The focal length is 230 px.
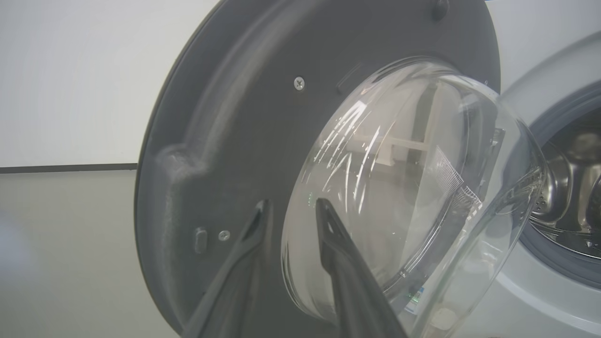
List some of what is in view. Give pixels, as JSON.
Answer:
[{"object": "washing machine door", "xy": [225, 122]}, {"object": "steel drum", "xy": [567, 188]}]

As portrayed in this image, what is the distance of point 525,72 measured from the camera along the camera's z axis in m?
0.320

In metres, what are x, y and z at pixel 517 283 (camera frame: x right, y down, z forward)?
(0.414, 0.196, 0.423)

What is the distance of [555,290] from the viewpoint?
1.273ft

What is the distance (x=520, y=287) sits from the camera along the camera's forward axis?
1.379ft

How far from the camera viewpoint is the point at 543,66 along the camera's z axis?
31.3 cm

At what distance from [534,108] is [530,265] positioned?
28.5 cm

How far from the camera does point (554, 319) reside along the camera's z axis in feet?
1.263

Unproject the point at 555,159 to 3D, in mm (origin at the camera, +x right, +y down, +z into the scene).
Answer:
(404, -36, 346)

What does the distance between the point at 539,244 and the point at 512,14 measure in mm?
381

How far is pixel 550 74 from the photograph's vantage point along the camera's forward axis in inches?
12.33

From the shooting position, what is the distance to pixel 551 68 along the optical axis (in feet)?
1.015

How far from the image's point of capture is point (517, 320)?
0.429 m
